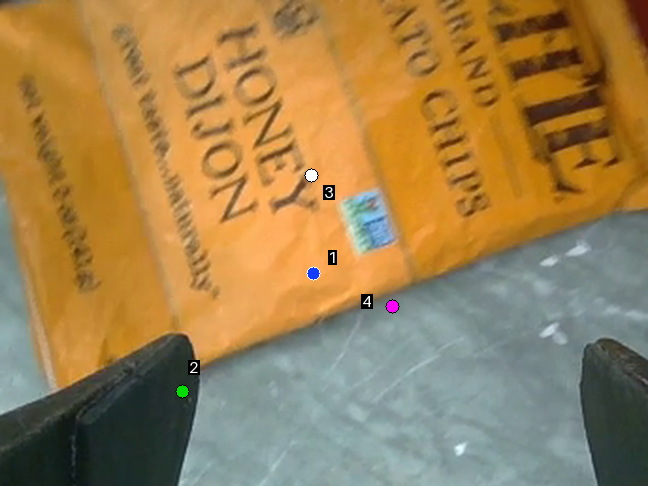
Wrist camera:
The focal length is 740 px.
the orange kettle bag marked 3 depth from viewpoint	314 millimeters.
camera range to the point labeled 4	328 millimeters.
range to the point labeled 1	309 millimeters.
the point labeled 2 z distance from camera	147 millimeters.
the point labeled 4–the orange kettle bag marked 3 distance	68 millimeters.
